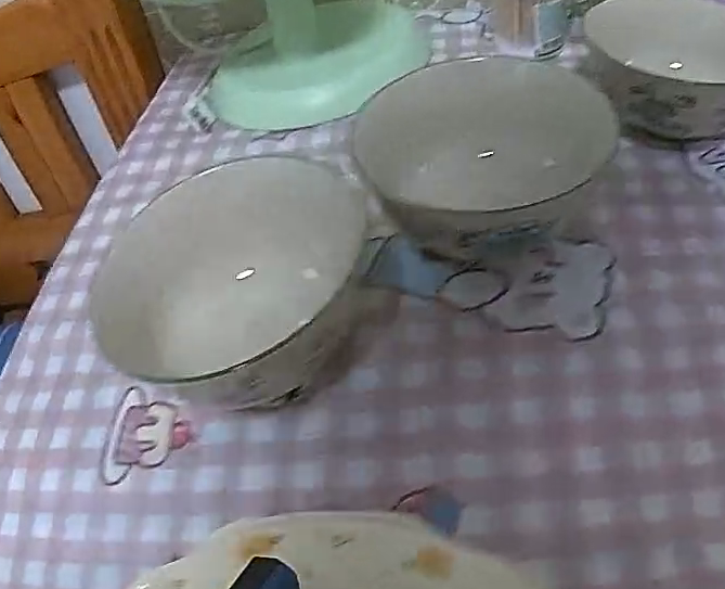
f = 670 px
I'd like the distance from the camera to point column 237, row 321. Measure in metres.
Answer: 0.322
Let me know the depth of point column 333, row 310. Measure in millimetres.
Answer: 253
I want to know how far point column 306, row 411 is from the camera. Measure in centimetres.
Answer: 30.4
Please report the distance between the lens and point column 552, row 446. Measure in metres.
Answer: 0.265
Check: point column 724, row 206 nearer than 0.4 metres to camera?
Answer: Yes
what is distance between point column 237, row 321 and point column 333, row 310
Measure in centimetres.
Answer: 8.6
